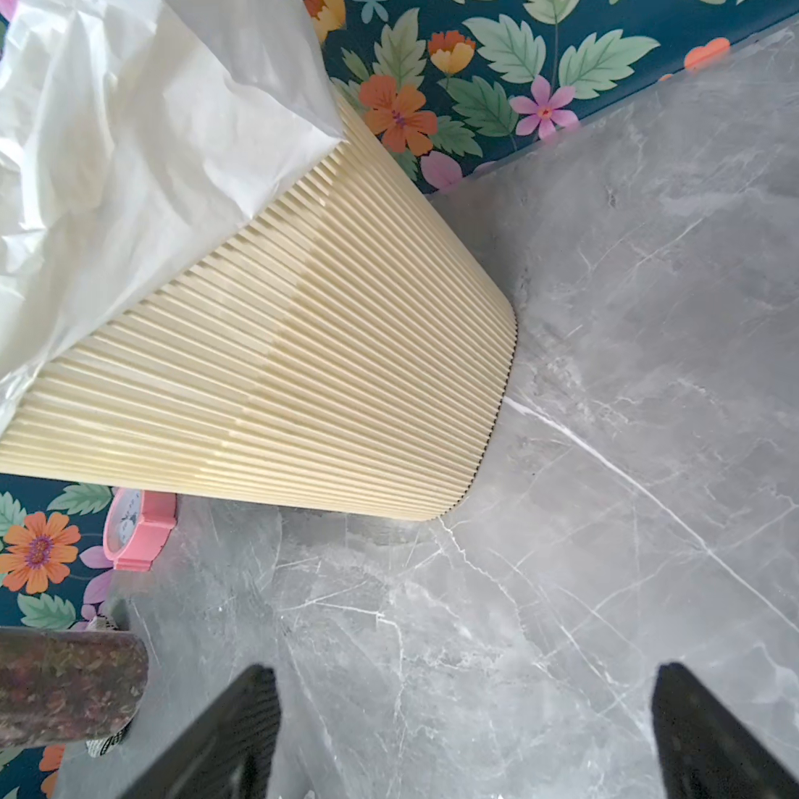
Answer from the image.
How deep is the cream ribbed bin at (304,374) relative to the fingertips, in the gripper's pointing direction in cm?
15.9 centimeters

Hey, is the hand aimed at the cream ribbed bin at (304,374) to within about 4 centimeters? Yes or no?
no

